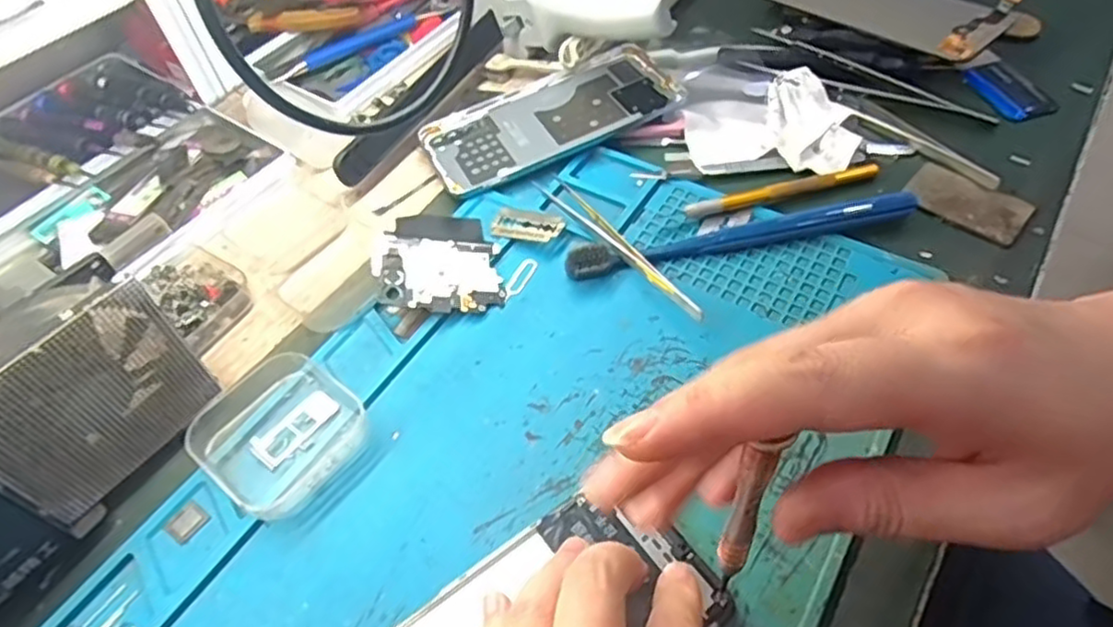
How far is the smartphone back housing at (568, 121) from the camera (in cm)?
42.6
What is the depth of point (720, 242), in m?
0.35
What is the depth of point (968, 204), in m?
0.37
